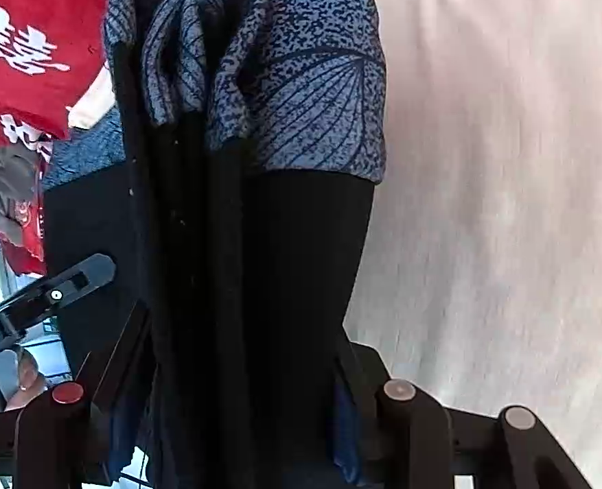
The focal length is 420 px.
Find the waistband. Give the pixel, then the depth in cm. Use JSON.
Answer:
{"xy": [296, 81], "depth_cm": 8.9}

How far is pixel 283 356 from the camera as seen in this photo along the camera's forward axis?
94 millimetres

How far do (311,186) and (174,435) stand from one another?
0.063m

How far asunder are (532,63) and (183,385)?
0.148m

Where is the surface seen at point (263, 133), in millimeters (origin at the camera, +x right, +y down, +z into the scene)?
(-8, -24, 89)

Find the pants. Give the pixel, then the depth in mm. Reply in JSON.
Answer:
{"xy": [255, 287], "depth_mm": 91}

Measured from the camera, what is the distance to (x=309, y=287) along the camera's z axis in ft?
0.305

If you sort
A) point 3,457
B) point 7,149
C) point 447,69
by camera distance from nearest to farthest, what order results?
point 3,457 < point 447,69 < point 7,149

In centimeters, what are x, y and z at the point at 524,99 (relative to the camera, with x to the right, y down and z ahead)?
(8.2, -4.9, 13.0)

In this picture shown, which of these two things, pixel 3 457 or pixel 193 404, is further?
pixel 193 404

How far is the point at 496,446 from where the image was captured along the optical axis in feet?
0.245

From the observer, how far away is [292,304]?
93 mm

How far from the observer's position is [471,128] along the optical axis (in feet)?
0.487

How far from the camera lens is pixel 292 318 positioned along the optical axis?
93mm

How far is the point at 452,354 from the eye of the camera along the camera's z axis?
0.164 metres

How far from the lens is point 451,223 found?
0.161m

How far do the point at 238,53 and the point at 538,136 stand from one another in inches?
4.22

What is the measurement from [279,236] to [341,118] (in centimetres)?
2.9

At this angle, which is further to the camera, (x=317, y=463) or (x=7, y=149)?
(x=7, y=149)

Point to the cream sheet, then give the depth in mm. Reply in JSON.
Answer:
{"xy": [585, 149], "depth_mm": 115}
